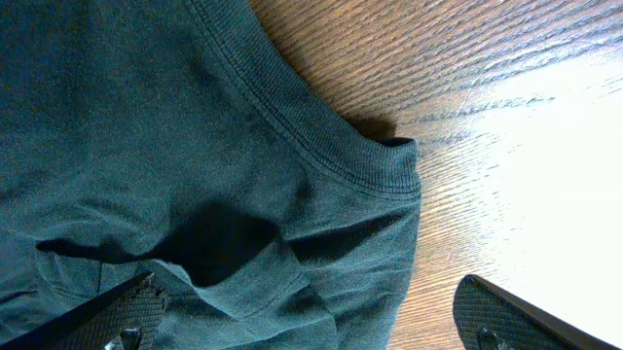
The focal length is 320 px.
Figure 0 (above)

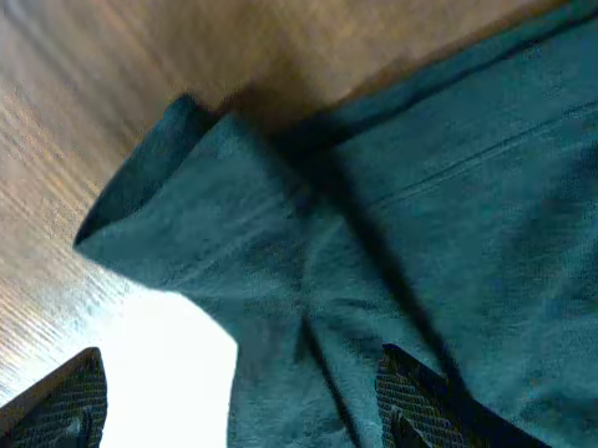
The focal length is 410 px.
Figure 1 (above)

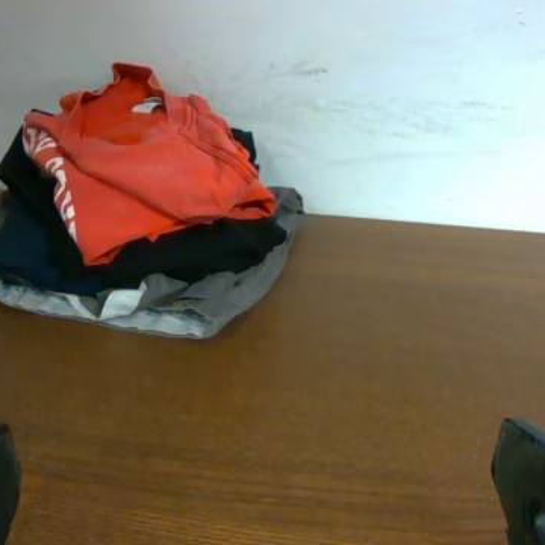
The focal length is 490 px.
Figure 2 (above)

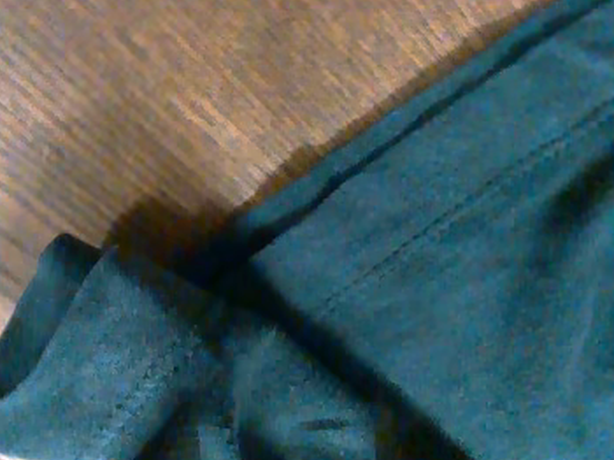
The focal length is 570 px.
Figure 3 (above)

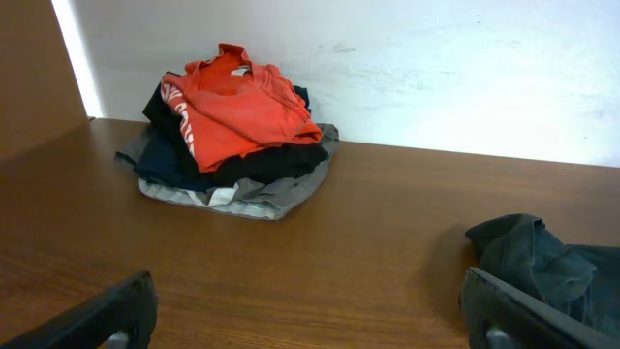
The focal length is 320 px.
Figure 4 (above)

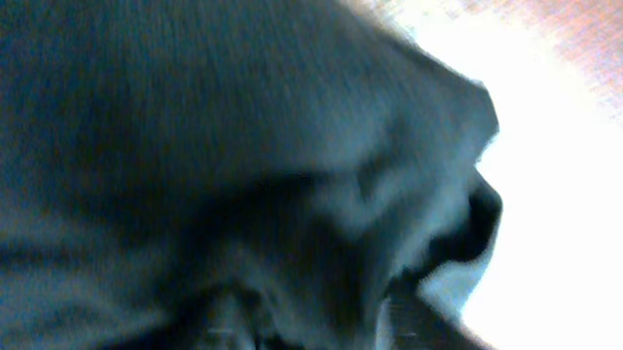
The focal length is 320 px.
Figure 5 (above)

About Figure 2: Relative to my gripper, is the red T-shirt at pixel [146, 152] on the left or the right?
Left!
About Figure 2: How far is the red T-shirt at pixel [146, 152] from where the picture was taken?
That's 401mm.
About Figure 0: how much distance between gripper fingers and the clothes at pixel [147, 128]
roughly 105mm
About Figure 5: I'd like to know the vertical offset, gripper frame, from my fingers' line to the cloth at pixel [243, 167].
Just 36mm up.
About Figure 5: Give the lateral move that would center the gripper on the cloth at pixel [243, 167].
Should be 18mm to the left.
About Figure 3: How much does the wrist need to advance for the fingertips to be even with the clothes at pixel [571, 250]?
Approx. 48mm.
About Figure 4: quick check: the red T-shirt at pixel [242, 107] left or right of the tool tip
Easy: left.
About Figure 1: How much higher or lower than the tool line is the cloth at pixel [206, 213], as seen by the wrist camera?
30mm up.
